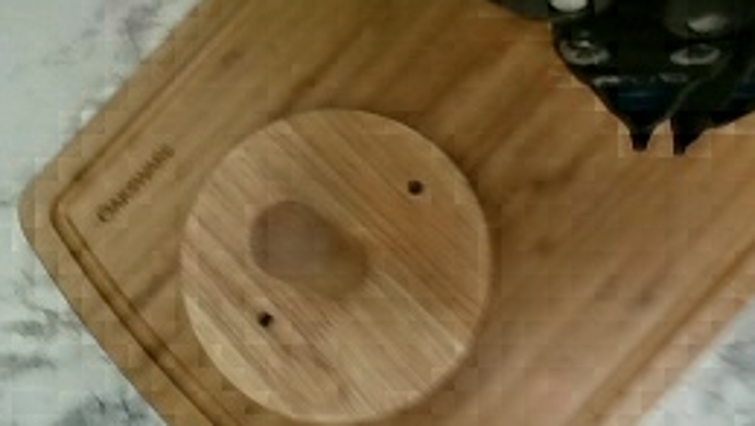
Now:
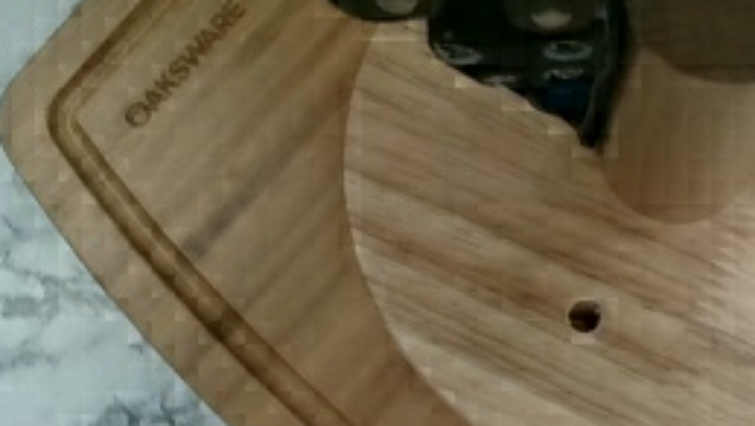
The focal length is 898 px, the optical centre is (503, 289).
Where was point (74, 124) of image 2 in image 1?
[66, 217]
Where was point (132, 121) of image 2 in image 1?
[103, 218]
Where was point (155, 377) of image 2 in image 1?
[117, 380]
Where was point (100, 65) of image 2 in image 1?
[85, 179]
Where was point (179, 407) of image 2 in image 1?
[131, 400]
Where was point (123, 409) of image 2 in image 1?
[97, 400]
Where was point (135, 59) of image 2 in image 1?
[106, 177]
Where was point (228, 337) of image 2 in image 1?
[159, 359]
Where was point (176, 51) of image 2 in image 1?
[131, 174]
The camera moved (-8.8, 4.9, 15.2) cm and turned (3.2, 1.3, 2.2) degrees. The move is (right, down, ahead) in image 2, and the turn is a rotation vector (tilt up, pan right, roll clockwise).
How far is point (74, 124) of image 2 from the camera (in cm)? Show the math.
Same point in image 1: (66, 217)
Lens distortion: small
Corrected for the turn = (66, 217) rotated by (-3.2, -1.3, -2.2) degrees = (40, 284)
Shift in y = 284 - 124 = 160 px
Pixels from centre = 284 - 289 = -5 px
Depth = (focal length * move down - pixels from centre * move ahead) / shift = (898 * 4.9 - (-5) * 15.2) / 160 = (4400.2 - (-76)) / 160 = 4476.2 / 160 = 28.0 cm
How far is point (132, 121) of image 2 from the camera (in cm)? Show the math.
Same point in image 1: (103, 218)
Lens distortion: small
Corrected for the turn = (103, 218) rotated by (-3.2, -1.3, -2.2) degrees = (78, 284)
Shift in y = 284 - 121 = 163 px
Pixels from centre = 284 - 289 = -5 px
Depth = (focal length * move down - pixels from centre * move ahead) / shift = (898 * 4.9 - (-5) * 15.2) / 163 = (4400.2 - (-76)) / 163 = 4476.2 / 163 = 27.5 cm
